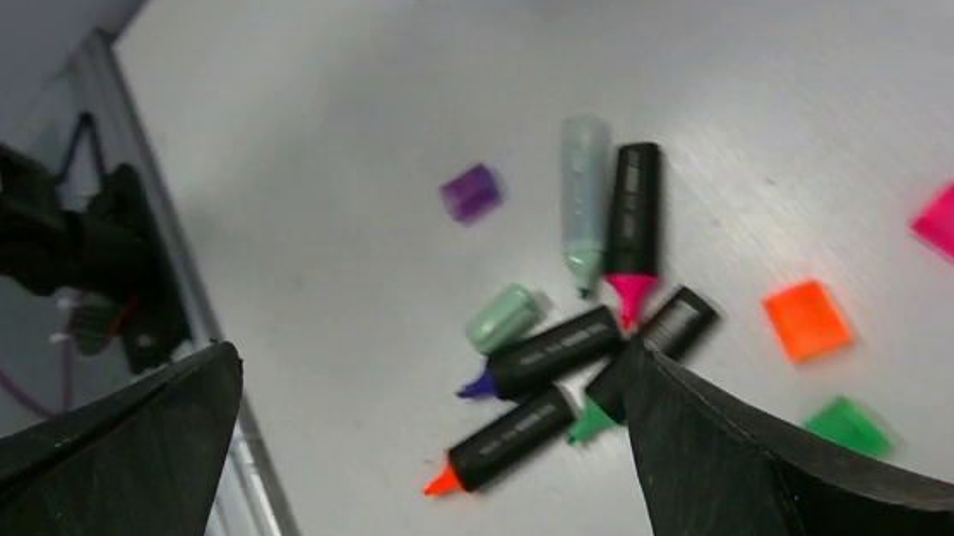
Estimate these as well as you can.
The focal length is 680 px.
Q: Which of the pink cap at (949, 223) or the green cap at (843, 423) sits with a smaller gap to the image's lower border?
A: The green cap
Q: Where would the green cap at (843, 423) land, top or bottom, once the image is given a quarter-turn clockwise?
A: Bottom
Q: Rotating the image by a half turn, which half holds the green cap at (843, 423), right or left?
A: Left
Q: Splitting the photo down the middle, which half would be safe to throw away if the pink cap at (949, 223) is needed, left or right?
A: Left
